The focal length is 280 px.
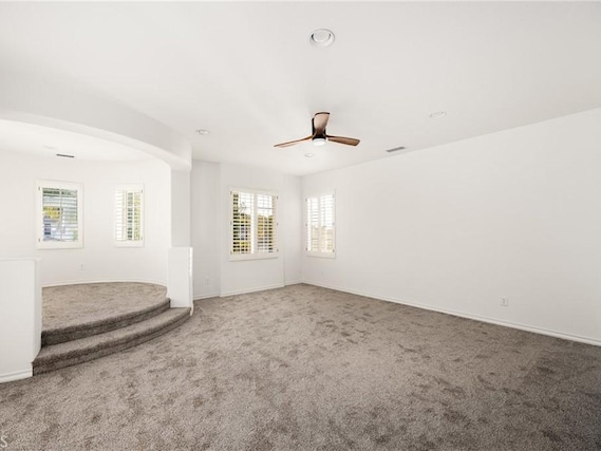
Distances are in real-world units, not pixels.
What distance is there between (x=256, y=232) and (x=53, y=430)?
4.62m

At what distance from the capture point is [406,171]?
17.2 feet

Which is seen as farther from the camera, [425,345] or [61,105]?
[425,345]

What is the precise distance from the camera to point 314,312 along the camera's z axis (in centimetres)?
472

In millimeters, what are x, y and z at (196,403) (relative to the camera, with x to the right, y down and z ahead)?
(-840, 1440, 2203)

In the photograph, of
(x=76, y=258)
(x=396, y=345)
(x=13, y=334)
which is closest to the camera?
(x=13, y=334)

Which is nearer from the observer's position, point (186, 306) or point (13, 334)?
point (13, 334)

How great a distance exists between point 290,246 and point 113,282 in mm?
3946

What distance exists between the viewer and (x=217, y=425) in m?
1.97

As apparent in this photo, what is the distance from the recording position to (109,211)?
5.67m

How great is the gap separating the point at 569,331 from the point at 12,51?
652cm

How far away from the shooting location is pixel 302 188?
728 cm

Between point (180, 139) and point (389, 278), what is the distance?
4.43 m

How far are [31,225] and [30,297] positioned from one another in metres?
3.58

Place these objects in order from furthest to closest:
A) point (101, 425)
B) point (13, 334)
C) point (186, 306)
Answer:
point (186, 306) → point (13, 334) → point (101, 425)

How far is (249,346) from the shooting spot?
3.32 metres

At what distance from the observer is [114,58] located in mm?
2263

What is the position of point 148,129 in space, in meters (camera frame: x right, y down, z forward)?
(-1.93, -1.21, 3.42)

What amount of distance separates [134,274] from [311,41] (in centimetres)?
558

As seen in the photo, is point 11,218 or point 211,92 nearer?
point 211,92

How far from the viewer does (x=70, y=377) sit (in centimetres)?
255

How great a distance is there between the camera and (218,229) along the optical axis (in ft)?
18.8

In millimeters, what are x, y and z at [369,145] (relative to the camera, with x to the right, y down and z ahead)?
(1143, -1351, 4747)
